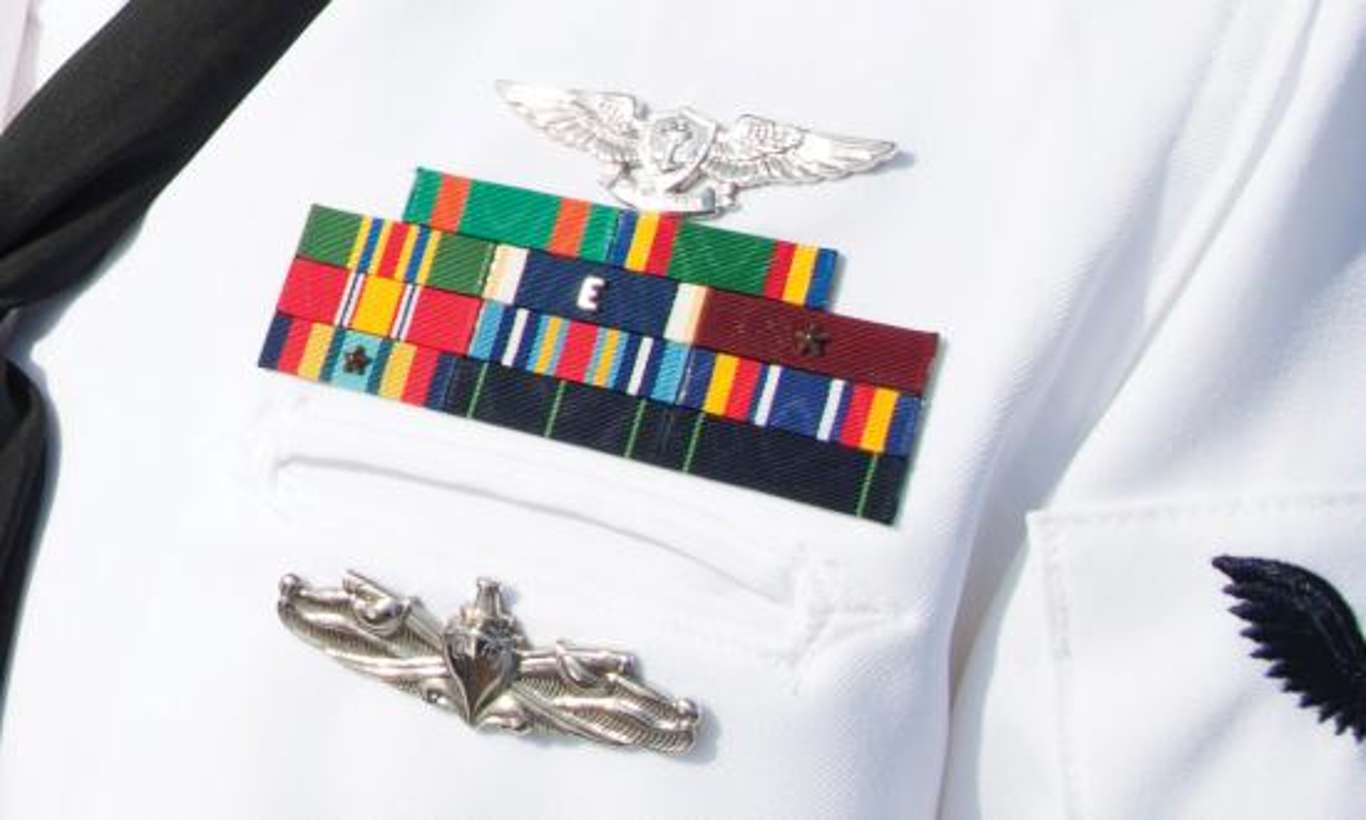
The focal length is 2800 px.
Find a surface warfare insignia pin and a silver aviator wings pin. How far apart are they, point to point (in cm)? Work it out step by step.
Surface warfare insignia pin: at (488, 667), depth: about 45.0 cm
Silver aviator wings pin: at (686, 150), depth: about 46.6 cm
Offset in the image plane: about 9.0 cm
Depth offset = 46.6 - 45.0 = 1.6 cm
Total distance = sqrt(offset in the image plane^2 + depth offset^2) = sqrt(9.0^2 + 1.6^2) = 9.1 cm
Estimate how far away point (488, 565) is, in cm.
45.7
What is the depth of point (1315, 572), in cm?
43.8
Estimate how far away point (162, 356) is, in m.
0.50
